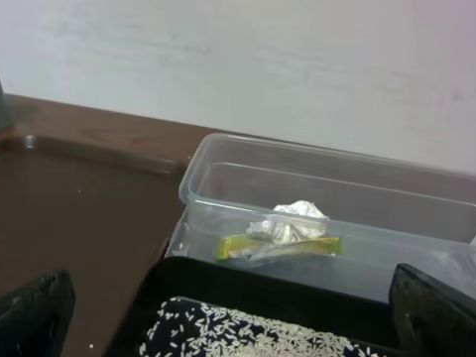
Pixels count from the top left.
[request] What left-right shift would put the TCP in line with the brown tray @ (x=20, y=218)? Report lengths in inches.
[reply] Left 8.8 in.
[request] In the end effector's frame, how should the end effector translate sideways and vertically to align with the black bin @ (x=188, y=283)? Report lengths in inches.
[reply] Left 1.2 in; down 4.7 in.
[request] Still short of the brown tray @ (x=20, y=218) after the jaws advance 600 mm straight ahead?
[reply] No.
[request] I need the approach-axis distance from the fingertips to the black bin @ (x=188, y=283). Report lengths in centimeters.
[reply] About 13.5 cm.
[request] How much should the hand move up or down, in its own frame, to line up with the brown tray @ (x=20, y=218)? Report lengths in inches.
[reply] Down 4.5 in.
